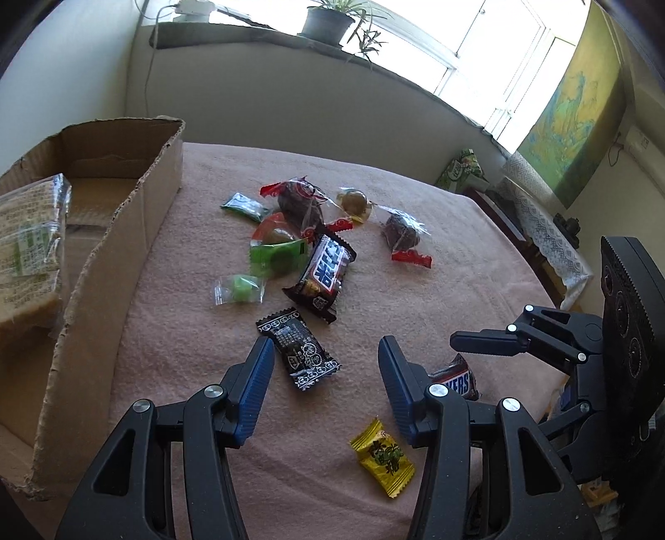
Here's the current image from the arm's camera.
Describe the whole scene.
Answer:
Wrapped sweets in various colours lie on a soft pinkish cloth, with black gripper parts in the foreground. An open cardboard box holding a clear-wrapped item stands on the left. Behind, there is a bright window with a potted plant on the sill and a green and yellow hanging on the right.
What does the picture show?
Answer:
A robotic gripper is positioned over a pinkish cloth surface scattered with wrapped candies, beside an open cardboard box.
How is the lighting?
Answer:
Daylight from the window lights the room, and the window itself is overexposed.
How far away from the viewer does the spot at x=474, y=135 sit? (Unit: millimeters)
Answer:
around 819 millimetres
When you look at this photo, can you tell me which of the two, the spot at x=137, y=365 or the spot at x=464, y=212, is positioned farther away from the camera that took it?
Answer:
the spot at x=464, y=212
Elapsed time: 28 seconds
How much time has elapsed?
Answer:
28 seconds
